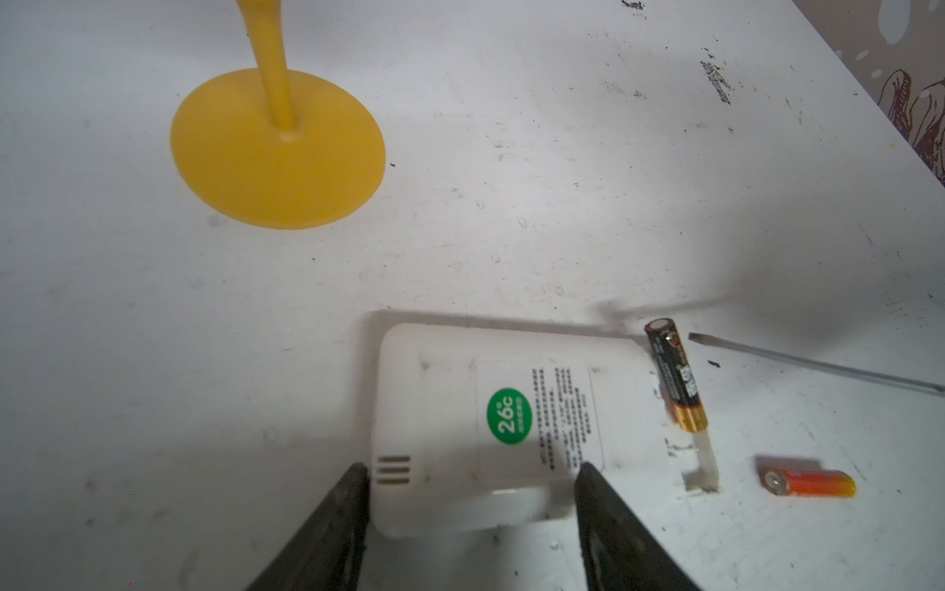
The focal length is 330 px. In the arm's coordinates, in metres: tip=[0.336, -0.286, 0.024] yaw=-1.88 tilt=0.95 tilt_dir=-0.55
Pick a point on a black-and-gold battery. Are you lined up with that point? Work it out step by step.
Black-and-gold battery: pixel (675, 375)
Spot straight below the gripper: (467, 480)
Error right in the image ≈ 0.084 m
Error up in the image ≈ 0.031 m
Image right, in the arm's axes = (cos(yaw), sin(yaw)) = (cos(-1.88), sin(-1.88)) = (-0.304, -0.953)
Image up, in the arm's axes = (-sin(yaw), cos(yaw)) = (0.953, -0.304)
Move = error right × image right + error up × image up = 0.084 × (-0.304, -0.953) + 0.031 × (0.953, -0.304) = (0.004, -0.089) m
Target = tip + move = (0.336, -0.286) + (0.004, -0.089) = (0.340, -0.375) m
Length of the move = √(0.004² + (-0.089)²) = 0.089 m
Lined up (within 0.02 m)? 0.089 ≥ 0.02, so no
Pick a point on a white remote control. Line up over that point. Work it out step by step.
White remote control: pixel (510, 434)
Spot straight below the gripper: (467, 480)
Error right in the image ≈ 0.012 m
Error up in the image ≈ 0.011 m
Image right, in the arm's axes = (cos(yaw), sin(yaw)) = (cos(-1.88), sin(-1.88)) = (-0.304, -0.953)
Image up, in the arm's axes = (-sin(yaw), cos(yaw)) = (0.953, -0.304)
Move = error right × image right + error up × image up = 0.012 × (-0.304, -0.953) + 0.011 × (0.953, -0.304) = (0.007, -0.015) m
Target = tip + move = (0.336, -0.286) + (0.007, -0.015) = (0.343, -0.301) m
Length of the move = √(0.007² + (-0.015)²) = 0.017 m
Lined up already (within 0.02 m)? 0.017 < 0.02, so yes
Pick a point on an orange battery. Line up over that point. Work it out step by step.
Orange battery: pixel (810, 483)
Spot straight below the gripper: (467, 480)
Error right in the image ≈ 0.149 m
Error up in the image ≈ -0.006 m
Image right, in the arm's axes = (cos(yaw), sin(yaw)) = (cos(-1.88), sin(-1.88)) = (-0.304, -0.953)
Image up, in the arm's axes = (-sin(yaw), cos(yaw)) = (0.953, -0.304)
Move = error right × image right + error up × image up = 0.149 × (-0.304, -0.953) + (-0.006) × (0.953, -0.304) = (-0.051, -0.140) m
Target = tip + move = (0.336, -0.286) + (-0.051, -0.140) = (0.285, -0.426) m
Length of the move = √((-0.051)² + (-0.140)²) = 0.149 m
Lined up already (within 0.02 m)? 0.149 ≥ 0.02, so no
